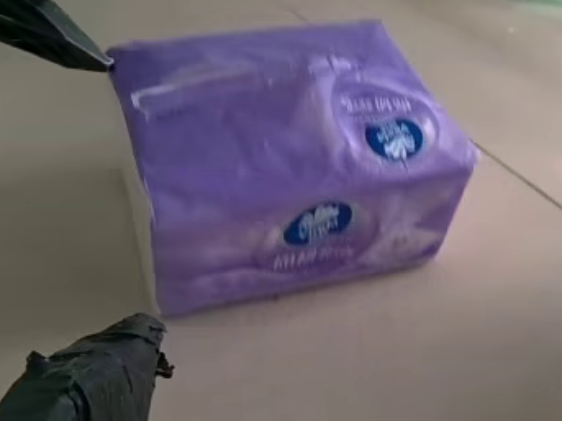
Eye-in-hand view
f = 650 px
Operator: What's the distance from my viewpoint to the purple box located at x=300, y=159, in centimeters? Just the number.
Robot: 22.5
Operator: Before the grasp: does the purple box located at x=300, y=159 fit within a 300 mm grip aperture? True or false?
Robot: true
